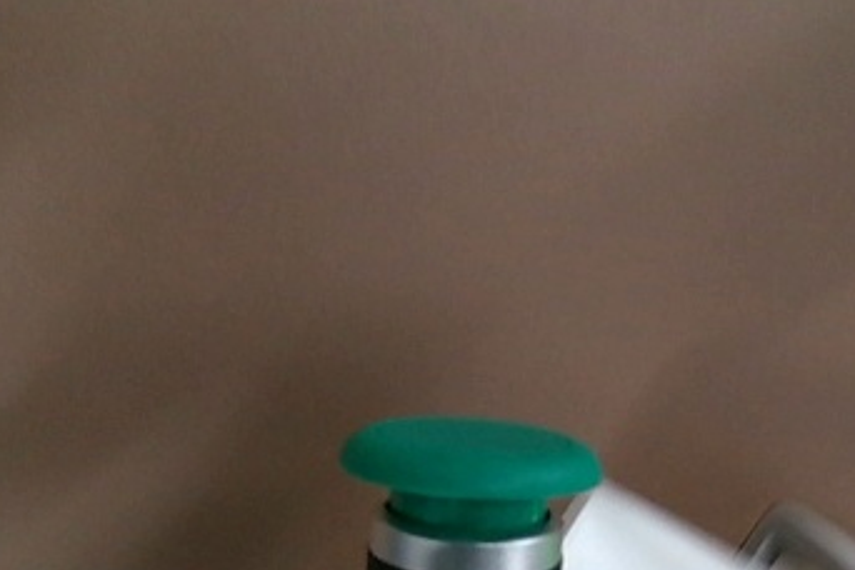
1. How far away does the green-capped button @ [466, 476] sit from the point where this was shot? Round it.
13 cm
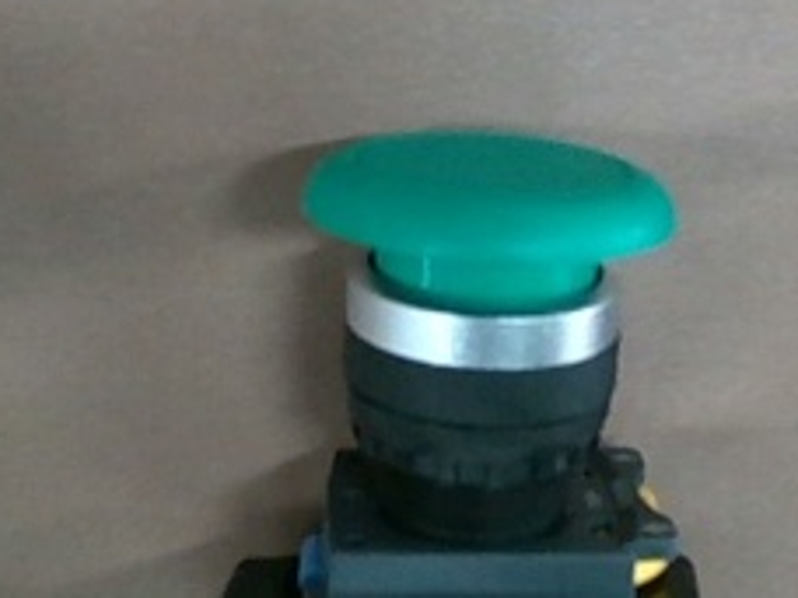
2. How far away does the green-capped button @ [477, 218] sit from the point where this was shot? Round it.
13 cm
